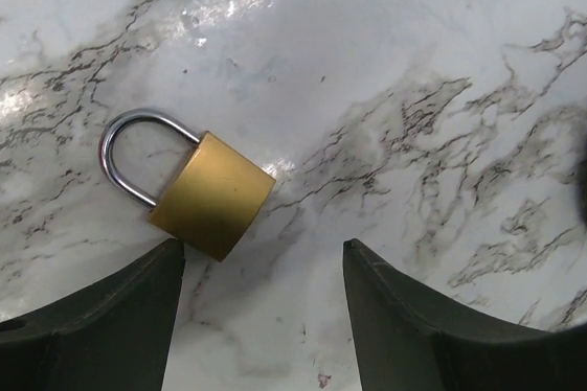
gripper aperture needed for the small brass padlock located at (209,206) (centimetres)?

About 3.6cm

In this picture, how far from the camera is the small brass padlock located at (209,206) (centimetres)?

About 14.6cm

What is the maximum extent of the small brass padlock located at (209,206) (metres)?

About 0.059m

